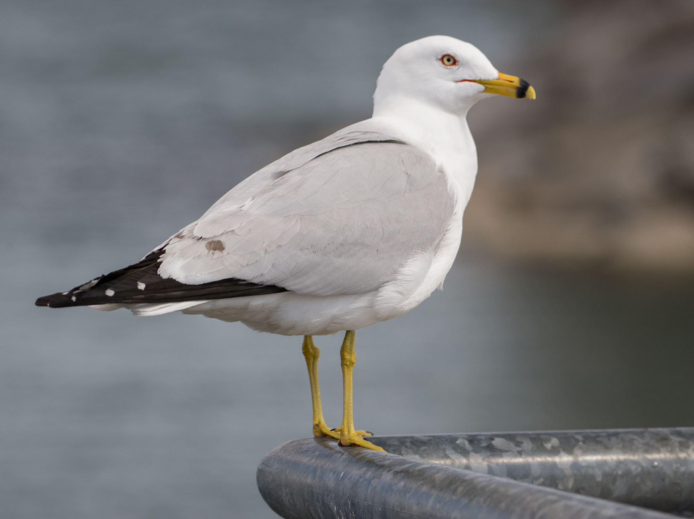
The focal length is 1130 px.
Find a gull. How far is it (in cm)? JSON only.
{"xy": [331, 223], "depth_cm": 73.0}
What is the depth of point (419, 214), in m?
0.758
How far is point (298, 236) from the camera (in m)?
0.719
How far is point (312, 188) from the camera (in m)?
0.746
